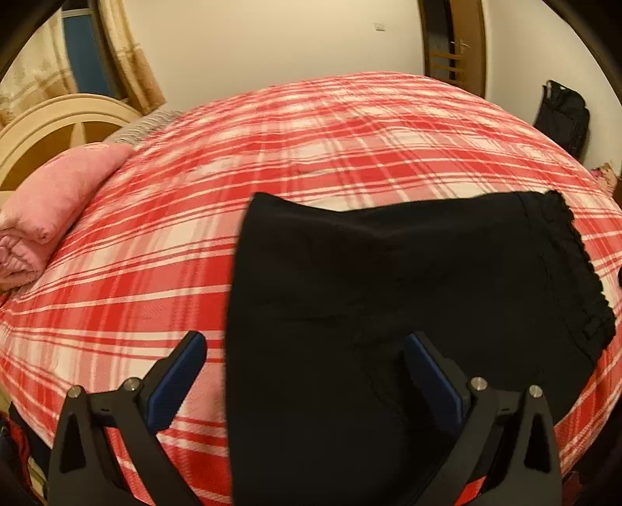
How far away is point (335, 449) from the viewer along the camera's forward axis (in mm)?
87

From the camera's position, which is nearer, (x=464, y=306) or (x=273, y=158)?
(x=464, y=306)

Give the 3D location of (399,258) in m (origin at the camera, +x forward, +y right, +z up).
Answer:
(0.135, 0.057, 0.004)

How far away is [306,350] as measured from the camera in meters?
0.12

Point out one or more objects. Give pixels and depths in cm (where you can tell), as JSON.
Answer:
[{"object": "dark bag", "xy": [564, 117]}, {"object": "wooden door", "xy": [455, 43]}, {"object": "pink pillow", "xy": [58, 195]}, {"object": "red plaid bed", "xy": [194, 234], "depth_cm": 24.0}, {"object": "black pants", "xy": [389, 311], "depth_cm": 12.4}, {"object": "cream headboard", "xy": [58, 113]}]

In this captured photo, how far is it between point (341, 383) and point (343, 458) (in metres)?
0.04

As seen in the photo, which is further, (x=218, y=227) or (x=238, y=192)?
(x=238, y=192)

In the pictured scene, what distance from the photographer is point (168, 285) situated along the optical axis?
0.20 m

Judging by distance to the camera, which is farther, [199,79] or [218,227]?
[199,79]

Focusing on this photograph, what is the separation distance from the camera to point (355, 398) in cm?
10.2

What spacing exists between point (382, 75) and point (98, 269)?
1.41 m

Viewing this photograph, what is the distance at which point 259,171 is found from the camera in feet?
1.03

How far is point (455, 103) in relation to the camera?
0.49 meters

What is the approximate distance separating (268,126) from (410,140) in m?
0.31

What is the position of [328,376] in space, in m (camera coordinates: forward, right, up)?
(0.111, 0.012, -0.056)

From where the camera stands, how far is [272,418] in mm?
102

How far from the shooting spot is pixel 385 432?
8.8 cm

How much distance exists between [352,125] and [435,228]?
0.35 meters
